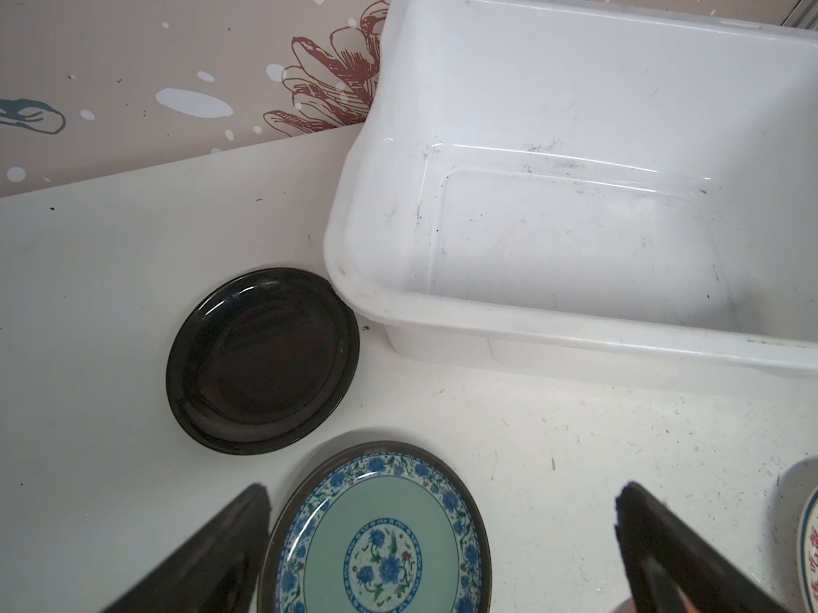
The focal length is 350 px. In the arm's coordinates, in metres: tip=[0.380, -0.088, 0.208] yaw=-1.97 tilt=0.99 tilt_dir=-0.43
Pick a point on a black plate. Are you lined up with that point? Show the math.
Black plate: pixel (262, 364)
Where the gripper would land if lowered straight down: (423, 511)
Error right in the image: about -0.139 m
Error up in the image: about 0.102 m
Image right, in the arm's axes = (cos(yaw), sin(yaw)) = (cos(-1.97), sin(-1.97)) = (-0.389, -0.921)
Image up, in the arm's axes = (-sin(yaw), cos(yaw)) = (0.921, -0.389)
Move = error right * image right + error up * image up = -0.139 * (-0.389, -0.921) + 0.102 * (0.921, -0.389) = (0.148, 0.088) m
Goal = tip + move = (0.380, -0.088) + (0.148, 0.088) = (0.528, 0.000) m
Length of the move = sqrt(0.148^2 + 0.088^2) = 0.172 m
Lined up (within 0.02 m)? 0.172 >= 0.02, so no
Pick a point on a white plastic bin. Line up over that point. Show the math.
White plastic bin: pixel (643, 197)
Where the gripper would land if lowered straight down: (423, 511)
Error right in the image: about 0.254 m
Error up in the image: about 0.301 m
Image right, in the arm's axes = (cos(yaw), sin(yaw)) = (cos(-1.97), sin(-1.97)) = (-0.389, -0.921)
Image up, in the arm's axes = (-sin(yaw), cos(yaw)) = (0.921, -0.389)
Move = error right * image right + error up * image up = 0.254 * (-0.389, -0.921) + 0.301 * (0.921, -0.389) = (0.178, -0.351) m
Goal = tip + move = (0.380, -0.088) + (0.178, -0.351) = (0.558, -0.439) m
Length of the move = sqrt(0.178^2 + (-0.351)^2) = 0.394 m
Lined up before moving (within 0.02 m)? 0.394 >= 0.02, so no
